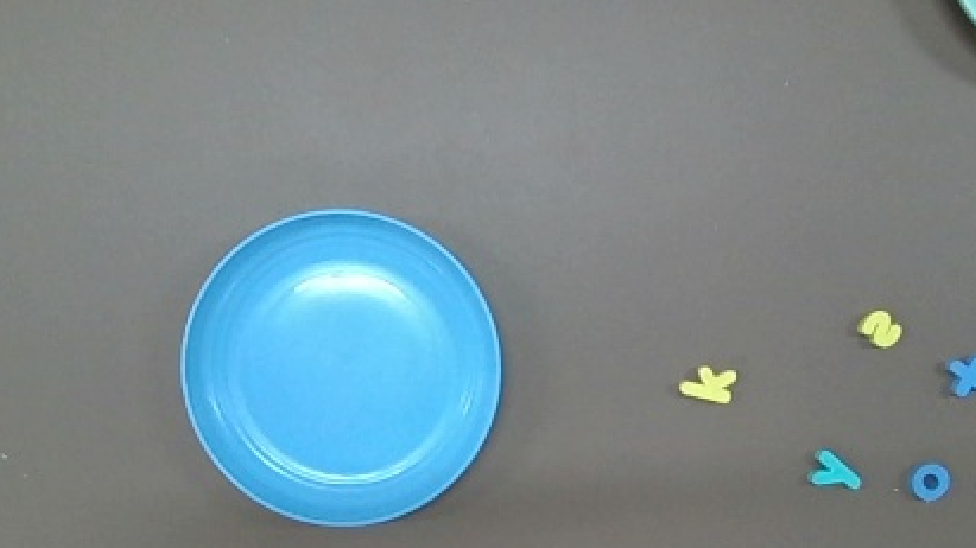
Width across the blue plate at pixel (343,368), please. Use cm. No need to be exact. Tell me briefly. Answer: roughly 20 centimetres
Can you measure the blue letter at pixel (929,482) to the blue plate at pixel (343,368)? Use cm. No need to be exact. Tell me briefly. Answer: Roughly 39 centimetres in a straight line.
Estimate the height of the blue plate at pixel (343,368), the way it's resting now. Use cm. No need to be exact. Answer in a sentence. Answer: It stands 2 centimetres high.
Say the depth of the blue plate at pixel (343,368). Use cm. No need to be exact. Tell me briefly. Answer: 59 centimetres or so.
